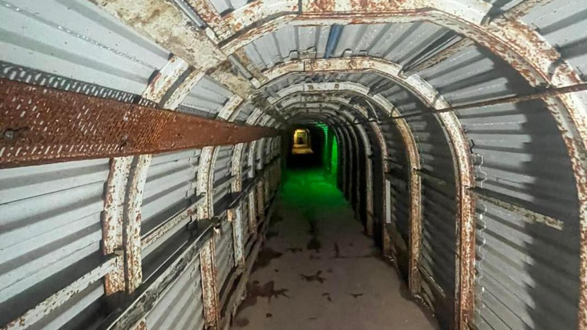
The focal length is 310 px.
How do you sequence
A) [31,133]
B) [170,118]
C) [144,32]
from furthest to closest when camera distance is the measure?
[170,118]
[144,32]
[31,133]

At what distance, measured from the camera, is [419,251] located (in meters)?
5.47

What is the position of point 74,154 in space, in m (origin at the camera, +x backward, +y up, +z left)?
(-1.26, 0.04, 0.89)

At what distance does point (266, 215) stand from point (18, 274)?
842 centimetres

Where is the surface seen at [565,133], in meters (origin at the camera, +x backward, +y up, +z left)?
(-2.18, 0.22, -1.91)

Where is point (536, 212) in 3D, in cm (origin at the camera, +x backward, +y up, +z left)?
(-278, -43, -218)

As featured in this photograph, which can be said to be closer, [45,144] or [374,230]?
[45,144]

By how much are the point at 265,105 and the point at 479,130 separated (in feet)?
11.8

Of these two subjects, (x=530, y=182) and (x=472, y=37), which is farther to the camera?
(x=530, y=182)

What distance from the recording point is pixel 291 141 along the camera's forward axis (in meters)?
25.5

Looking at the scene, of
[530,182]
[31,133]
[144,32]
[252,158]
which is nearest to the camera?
[31,133]

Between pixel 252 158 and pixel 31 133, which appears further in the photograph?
pixel 252 158

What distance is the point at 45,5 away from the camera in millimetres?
1305

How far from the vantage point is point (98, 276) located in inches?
84.1

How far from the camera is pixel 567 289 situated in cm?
259

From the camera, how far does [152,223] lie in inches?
120

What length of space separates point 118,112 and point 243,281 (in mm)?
5132

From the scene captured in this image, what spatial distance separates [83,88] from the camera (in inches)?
69.0

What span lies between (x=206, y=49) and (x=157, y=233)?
1901mm

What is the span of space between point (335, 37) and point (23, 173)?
8.57 ft

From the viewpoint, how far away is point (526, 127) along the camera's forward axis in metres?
2.75

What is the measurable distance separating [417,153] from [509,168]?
2.17 metres

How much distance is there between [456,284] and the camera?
13.5ft
